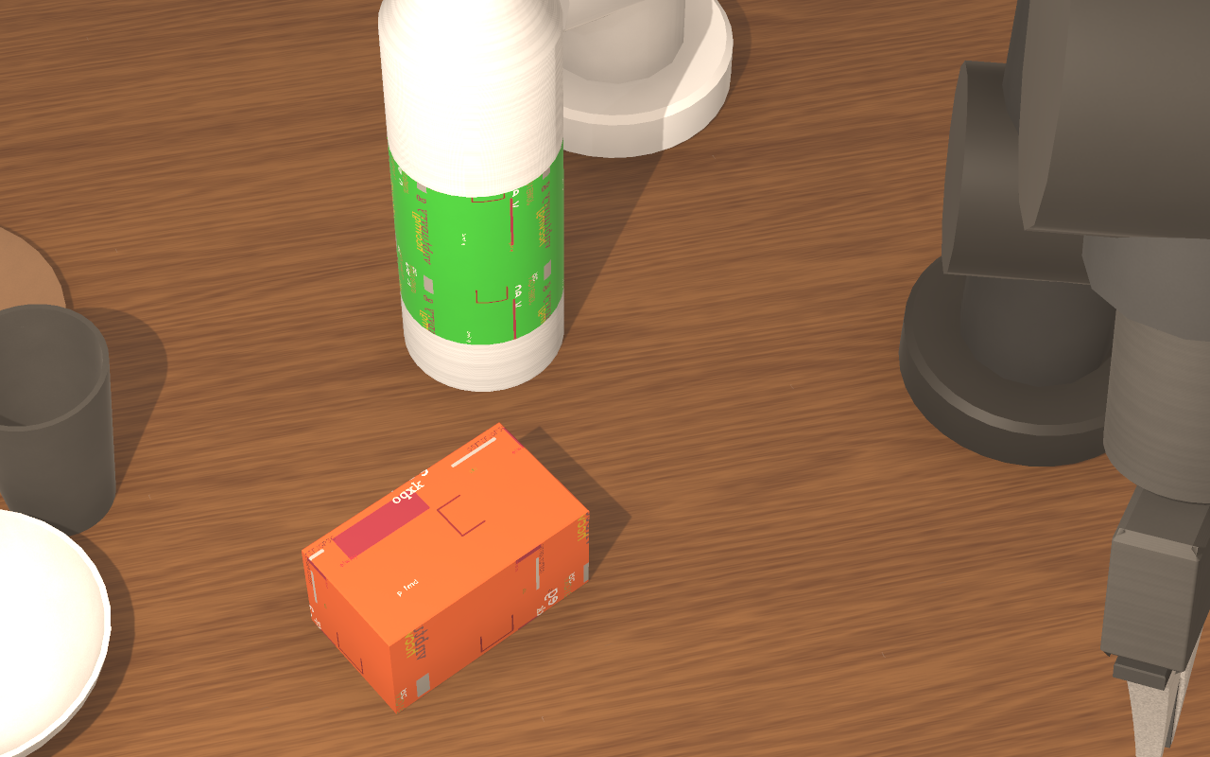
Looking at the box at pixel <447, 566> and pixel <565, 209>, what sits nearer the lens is the box at pixel <447, 566>.
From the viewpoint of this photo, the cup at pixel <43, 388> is 1.27 m away.
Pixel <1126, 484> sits 1.30 m from the camera.
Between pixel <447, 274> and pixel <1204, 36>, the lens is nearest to pixel <1204, 36>.
